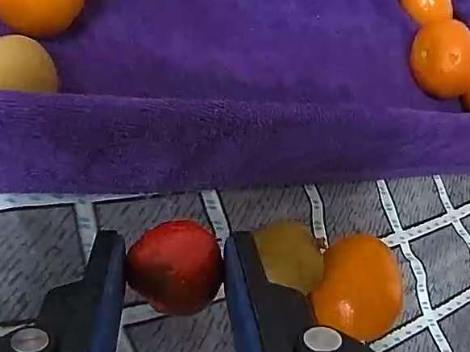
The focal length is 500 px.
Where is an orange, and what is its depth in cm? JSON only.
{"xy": [358, 286], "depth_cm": 14.0}
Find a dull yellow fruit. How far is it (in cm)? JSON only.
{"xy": [13, 64], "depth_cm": 12.7}
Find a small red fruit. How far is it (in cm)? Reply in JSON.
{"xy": [174, 268], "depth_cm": 11.5}
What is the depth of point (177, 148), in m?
0.137
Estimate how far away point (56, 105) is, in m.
0.118
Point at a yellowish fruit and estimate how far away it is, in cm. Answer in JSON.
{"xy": [288, 255], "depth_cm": 14.1}
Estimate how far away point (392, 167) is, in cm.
19.0
